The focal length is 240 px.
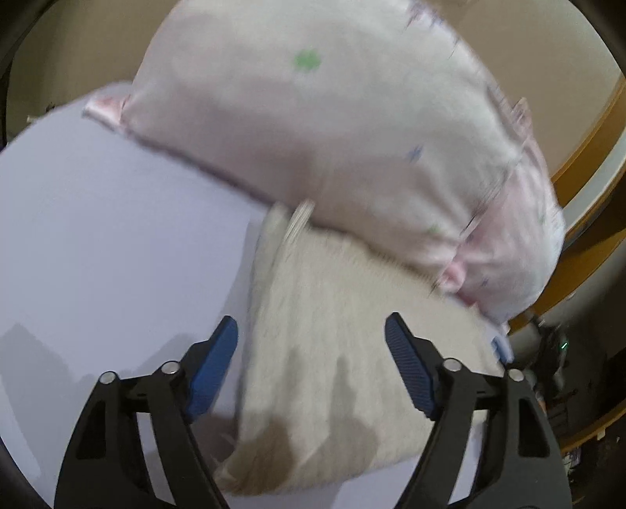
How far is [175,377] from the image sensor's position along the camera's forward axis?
65 millimetres

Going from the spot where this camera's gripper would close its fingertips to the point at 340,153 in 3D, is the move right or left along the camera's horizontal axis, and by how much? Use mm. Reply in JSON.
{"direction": "right", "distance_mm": 26}

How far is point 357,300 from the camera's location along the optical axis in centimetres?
22.4

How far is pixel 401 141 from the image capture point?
186 mm

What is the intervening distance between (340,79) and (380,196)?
0.384 feet

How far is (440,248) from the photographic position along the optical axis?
0.294m

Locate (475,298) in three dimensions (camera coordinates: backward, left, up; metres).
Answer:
(-0.392, -0.326, -0.070)

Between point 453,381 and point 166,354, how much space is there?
0.135m

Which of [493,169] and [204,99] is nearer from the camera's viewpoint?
[204,99]

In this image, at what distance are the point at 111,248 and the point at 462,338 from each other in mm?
440

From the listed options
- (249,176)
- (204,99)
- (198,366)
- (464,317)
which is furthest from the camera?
(464,317)

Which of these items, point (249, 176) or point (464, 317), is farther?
point (464, 317)

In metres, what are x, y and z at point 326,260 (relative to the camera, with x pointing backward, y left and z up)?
(-0.229, -0.016, 0.002)

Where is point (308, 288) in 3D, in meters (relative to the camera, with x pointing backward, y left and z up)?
(-0.195, 0.001, -0.021)

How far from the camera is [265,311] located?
15.9 centimetres

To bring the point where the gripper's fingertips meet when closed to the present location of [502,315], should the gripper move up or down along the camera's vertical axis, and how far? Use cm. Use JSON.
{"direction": "down", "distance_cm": 9.5}

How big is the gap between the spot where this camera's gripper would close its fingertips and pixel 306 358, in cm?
4.1

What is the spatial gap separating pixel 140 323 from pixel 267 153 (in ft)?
0.533

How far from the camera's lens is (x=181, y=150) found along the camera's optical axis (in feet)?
0.620

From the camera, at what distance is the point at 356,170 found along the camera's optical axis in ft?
0.659

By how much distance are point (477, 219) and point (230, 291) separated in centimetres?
32.7

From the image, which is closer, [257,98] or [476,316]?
[257,98]

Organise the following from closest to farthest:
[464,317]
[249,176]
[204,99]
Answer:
[204,99], [249,176], [464,317]

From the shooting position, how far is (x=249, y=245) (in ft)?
0.618

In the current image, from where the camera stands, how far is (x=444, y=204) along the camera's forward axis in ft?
0.794

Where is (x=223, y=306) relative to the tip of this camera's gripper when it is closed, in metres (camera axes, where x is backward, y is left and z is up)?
(-0.017, 0.056, 0.007)

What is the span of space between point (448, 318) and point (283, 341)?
291 mm
